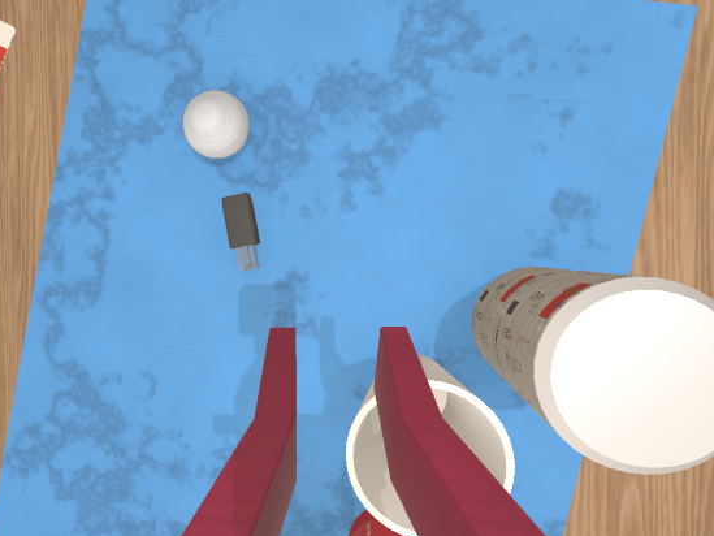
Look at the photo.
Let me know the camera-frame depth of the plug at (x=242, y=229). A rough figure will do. 285 mm, roughly.
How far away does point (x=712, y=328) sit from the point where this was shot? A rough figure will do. About 168 mm from the camera.
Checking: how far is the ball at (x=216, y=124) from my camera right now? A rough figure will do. Roughly 257 mm from the viewpoint.
